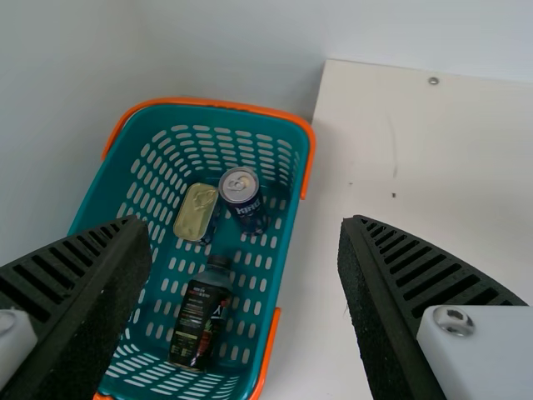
Width of the can at <239, 189> please. Measure in centimeters. Tell me briefly.
Best guess: 4.8 centimeters.
At what distance from the camera does the teal plastic basket at <169, 145> appear (centimeters)? Tell me briefly.
Depth: 52.3 centimeters.
The bottle at <202, 316>: how wide (centimeters)? Tell me briefly.
Around 6.6 centimeters, I'd say.
Find the depth of the can at <239, 189>. Measure in centimeters. Tell me briefly.
43.7 centimeters from the camera.
Please give distance of the bottle at <202, 316> from the teal plastic basket at <169, 145>. Measure in centimeters. Tell me briefly.
Around 26.8 centimeters.
